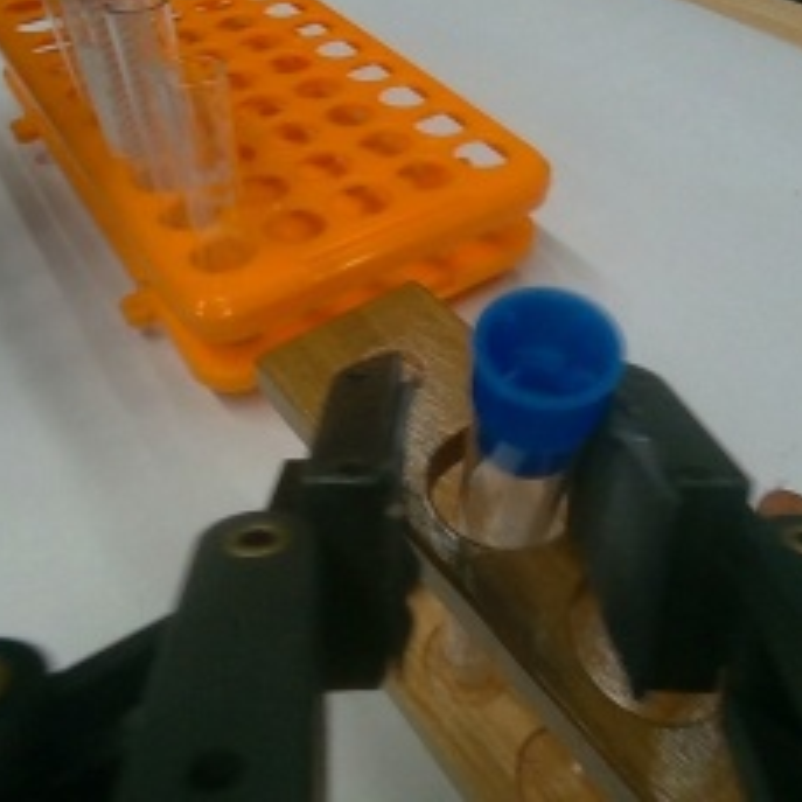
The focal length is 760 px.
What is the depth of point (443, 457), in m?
0.10
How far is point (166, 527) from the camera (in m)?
0.21
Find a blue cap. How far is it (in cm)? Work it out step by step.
Pixel: (548, 337)
Endpoints: (548, 288), (548, 474)
Apparent size = 474 − 288 = 186 px
Actual size ≈ 1.8 cm
Distance = focal length × actual size / apparent size = 760 × 1.8 / 186 = 7.4 cm
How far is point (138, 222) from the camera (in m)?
0.22
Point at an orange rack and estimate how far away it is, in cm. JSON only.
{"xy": [393, 183], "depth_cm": 23.2}
